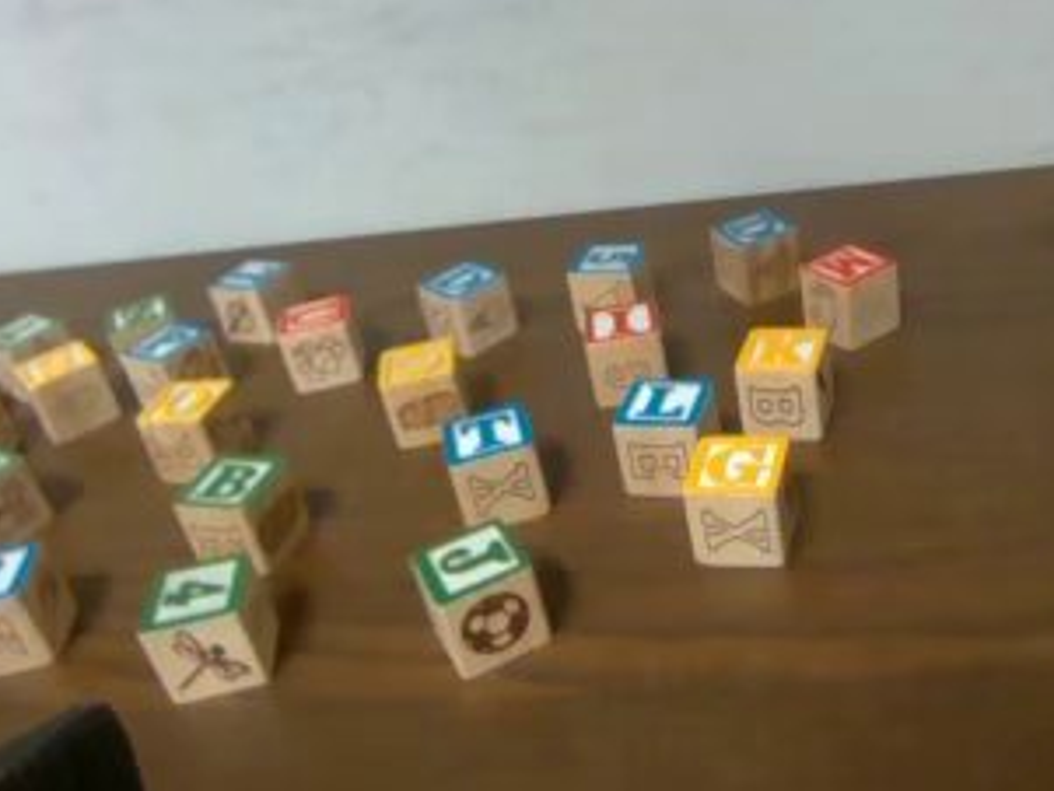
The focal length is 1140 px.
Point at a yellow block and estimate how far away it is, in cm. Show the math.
Position in the image: (737, 470)
Opposite edges: (691, 465), (786, 465)
Size in pixels = 786 - 691 = 95 px
Real size: about 3.0 cm
Distance from the camera = focal length * real size / size in pixels = 1140 * 3.0 / 95 = 36.0 cm
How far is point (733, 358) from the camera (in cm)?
47.1
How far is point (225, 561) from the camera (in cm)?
35.3
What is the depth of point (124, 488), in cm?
45.4
